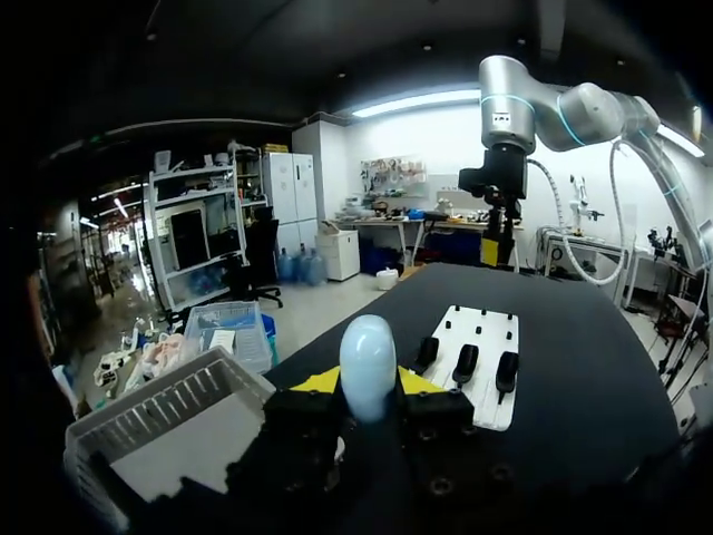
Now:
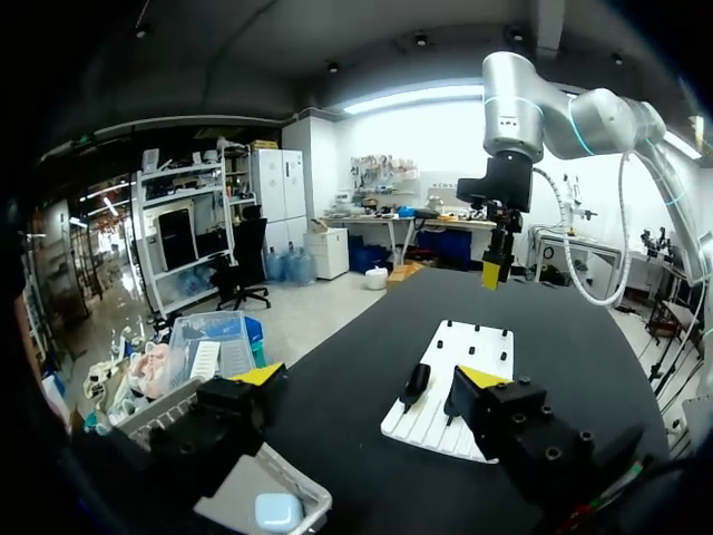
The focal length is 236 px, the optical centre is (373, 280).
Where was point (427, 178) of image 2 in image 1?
[435, 182]
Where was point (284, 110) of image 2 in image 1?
[294, 115]
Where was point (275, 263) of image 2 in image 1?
[287, 264]
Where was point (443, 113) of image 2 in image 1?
[451, 116]
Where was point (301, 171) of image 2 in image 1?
[311, 174]
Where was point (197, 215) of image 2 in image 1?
[209, 216]
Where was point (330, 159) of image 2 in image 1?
[340, 163]
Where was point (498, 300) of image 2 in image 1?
[504, 289]
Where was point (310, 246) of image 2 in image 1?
[321, 248]
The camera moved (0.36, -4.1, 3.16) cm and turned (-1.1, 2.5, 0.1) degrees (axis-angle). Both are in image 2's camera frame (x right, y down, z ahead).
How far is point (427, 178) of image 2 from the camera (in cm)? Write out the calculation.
In image 1: (435, 182)
Lens distortion: too large to triangulate
Estimated depth ≈ 301.4 cm
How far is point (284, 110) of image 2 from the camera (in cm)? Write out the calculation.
In image 1: (294, 115)
Lens distortion: too large to triangulate
Estimated depth ≈ 288.1 cm
